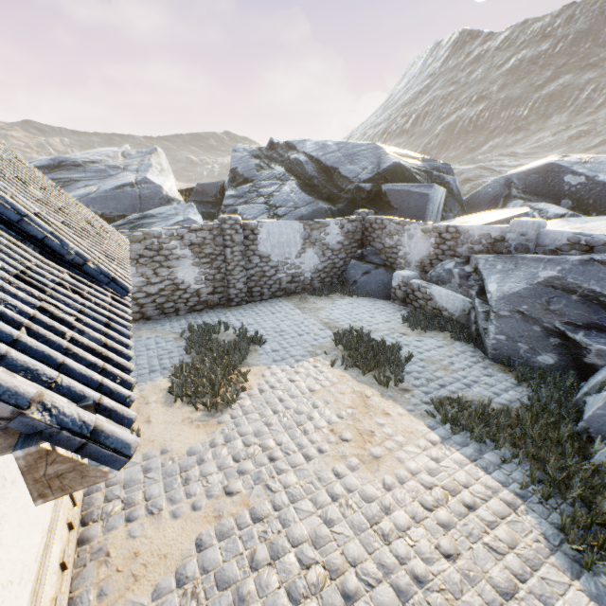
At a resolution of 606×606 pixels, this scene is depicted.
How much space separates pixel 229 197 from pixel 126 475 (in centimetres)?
1518

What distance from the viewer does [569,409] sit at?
559cm

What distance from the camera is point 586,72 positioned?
193ft

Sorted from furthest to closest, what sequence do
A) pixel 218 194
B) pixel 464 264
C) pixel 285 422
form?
pixel 218 194
pixel 464 264
pixel 285 422

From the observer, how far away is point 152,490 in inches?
170

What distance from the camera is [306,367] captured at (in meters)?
7.32

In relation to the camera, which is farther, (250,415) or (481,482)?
(250,415)

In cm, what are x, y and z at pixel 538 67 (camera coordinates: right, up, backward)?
(5067, 5067, -6525)

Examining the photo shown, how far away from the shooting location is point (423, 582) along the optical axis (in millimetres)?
3273

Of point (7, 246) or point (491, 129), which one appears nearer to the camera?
point (7, 246)

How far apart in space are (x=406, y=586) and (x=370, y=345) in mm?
5183

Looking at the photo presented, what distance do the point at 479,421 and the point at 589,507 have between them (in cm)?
162

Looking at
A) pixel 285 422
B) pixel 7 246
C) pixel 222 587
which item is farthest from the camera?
pixel 285 422

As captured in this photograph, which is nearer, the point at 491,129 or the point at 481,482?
the point at 481,482

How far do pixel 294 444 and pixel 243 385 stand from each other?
1840mm

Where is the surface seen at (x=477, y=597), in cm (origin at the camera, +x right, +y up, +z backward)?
(182, -306, -315)

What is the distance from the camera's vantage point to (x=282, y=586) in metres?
3.25

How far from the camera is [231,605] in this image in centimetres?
310

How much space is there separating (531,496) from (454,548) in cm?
151

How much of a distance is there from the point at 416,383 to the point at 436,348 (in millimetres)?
1935

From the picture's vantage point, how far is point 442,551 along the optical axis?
3.56 metres

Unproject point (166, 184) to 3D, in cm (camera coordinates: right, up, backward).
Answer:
(-833, 723, -1844)

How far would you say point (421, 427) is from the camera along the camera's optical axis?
5.43m
